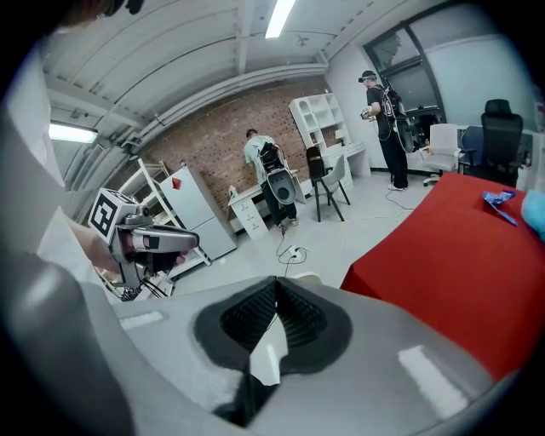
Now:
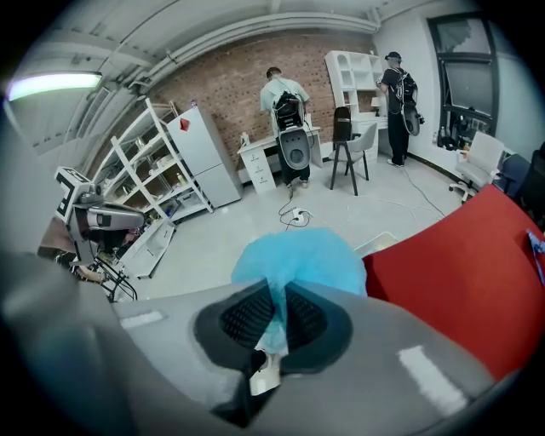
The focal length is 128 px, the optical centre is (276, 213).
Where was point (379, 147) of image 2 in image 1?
[351, 172]
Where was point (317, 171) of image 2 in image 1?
[302, 208]
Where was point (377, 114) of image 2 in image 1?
[343, 144]
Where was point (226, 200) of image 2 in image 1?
[222, 251]
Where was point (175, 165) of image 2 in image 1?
[170, 222]
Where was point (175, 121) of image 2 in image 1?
[168, 180]
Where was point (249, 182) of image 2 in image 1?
[242, 230]
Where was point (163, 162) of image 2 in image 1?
[158, 219]
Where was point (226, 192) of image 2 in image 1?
[221, 243]
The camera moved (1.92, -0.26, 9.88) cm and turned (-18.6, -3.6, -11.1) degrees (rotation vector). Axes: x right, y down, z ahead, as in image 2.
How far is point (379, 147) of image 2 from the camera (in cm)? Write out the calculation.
In image 1: (351, 172)
Lens distortion: too large to triangulate
Estimated depth ≈ 209.9 cm
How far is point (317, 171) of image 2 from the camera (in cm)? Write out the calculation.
In image 1: (302, 208)
Lens distortion: small
Without the rotation = (302, 208) rotated by (18.6, 3.6, 11.1) degrees = (317, 171)
Parallax in x = 317 - 317 = 0 px, too small to triangulate
Estimated depth ≈ 206.7 cm
